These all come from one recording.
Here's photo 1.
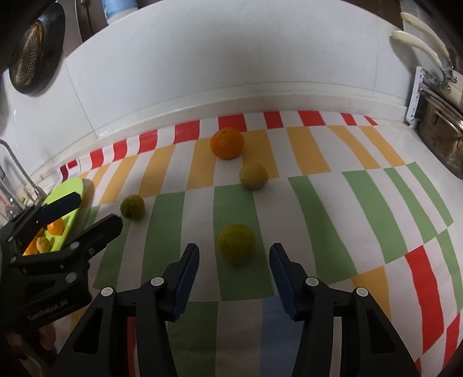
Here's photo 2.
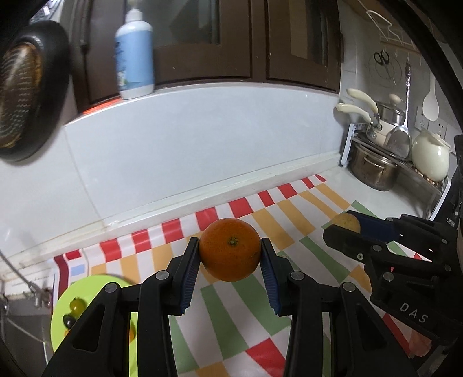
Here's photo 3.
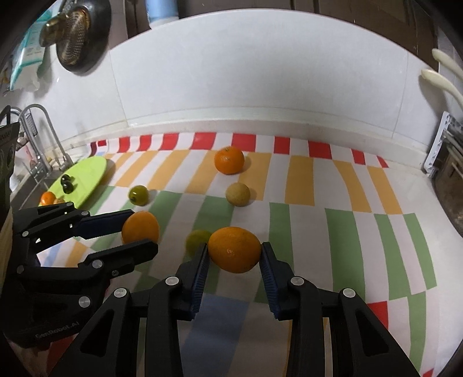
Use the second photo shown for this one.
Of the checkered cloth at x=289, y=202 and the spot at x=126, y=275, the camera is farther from the checkered cloth at x=289, y=202.
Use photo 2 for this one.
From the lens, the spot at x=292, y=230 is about 332 millimetres away.
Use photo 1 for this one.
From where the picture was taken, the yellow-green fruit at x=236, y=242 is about 121 millimetres away.
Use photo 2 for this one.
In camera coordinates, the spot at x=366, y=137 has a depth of 445 millimetres.
